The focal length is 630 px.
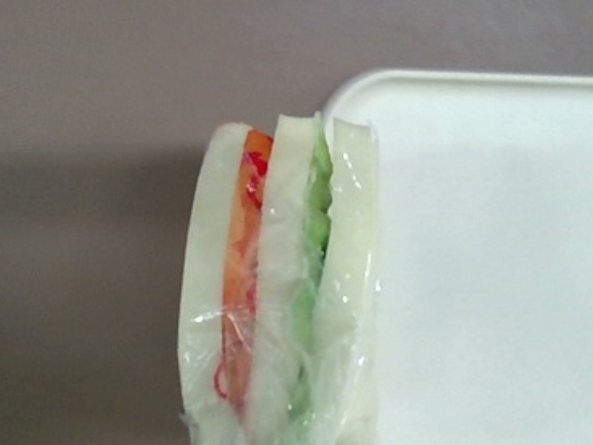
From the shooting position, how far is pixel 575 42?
0.928 feet

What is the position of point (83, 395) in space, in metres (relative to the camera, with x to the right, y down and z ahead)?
(-0.109, 0.090, 0.328)

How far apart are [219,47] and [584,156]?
0.581 ft

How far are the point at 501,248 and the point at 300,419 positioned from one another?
205 millimetres

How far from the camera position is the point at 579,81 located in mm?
284

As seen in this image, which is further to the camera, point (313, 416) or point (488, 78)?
point (488, 78)

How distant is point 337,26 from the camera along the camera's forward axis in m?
0.288

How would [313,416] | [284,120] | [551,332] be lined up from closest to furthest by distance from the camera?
[313,416] < [284,120] < [551,332]

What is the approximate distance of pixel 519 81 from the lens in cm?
28.8

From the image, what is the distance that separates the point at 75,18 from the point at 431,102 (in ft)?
0.533

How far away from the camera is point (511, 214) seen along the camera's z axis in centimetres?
29.8

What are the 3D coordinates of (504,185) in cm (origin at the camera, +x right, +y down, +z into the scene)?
(10.0, -1.8, 29.6)

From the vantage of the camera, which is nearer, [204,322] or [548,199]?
[204,322]

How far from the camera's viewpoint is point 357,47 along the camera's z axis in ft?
0.949

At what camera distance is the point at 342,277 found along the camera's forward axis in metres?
0.137

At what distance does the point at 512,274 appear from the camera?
11.95 inches

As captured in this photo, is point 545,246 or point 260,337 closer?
point 260,337

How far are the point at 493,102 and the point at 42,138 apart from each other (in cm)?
20.8

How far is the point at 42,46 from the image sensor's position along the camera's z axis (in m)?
0.297

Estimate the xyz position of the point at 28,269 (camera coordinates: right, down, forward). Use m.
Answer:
(-0.129, 0.024, 0.317)

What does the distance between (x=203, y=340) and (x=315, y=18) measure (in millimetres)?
195

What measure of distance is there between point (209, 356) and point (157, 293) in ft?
0.626

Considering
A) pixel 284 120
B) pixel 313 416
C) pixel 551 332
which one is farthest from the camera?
pixel 551 332
